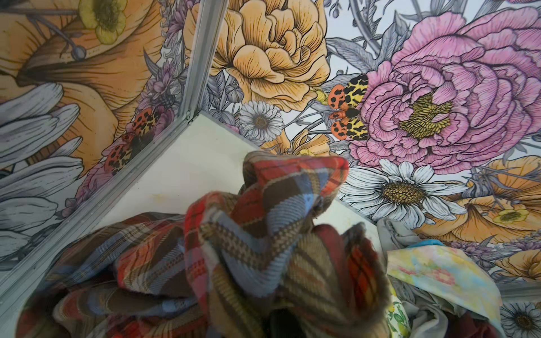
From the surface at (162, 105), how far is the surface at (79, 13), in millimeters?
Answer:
About 248 millimeters.
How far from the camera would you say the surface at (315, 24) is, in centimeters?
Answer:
About 36.3 centimeters.
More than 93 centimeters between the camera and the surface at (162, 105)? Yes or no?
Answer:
No.
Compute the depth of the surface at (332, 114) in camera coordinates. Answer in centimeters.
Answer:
The surface at (332, 114) sits about 46.4 centimeters away.
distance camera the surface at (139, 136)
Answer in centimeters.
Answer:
The surface at (139, 136) sits about 40.0 centimeters away.
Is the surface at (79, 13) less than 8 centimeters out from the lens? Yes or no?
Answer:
No.
